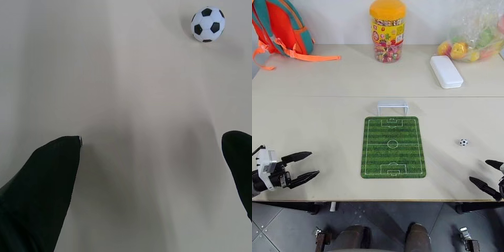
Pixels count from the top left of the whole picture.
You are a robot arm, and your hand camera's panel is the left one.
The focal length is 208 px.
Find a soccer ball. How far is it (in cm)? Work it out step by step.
Pixel: (208, 24)
Edges: (191, 22), (224, 27)
Size in the image = sqrt((224 - 191)**2 + (27 - 22)**2) = 33 px
True size ~ 2.0 cm
Distance = focal length * true size / size in the image = 208 * 2.0 / 33 = 12.6 cm
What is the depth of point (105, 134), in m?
0.11
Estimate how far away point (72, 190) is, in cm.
8.6
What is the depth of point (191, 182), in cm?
10.6
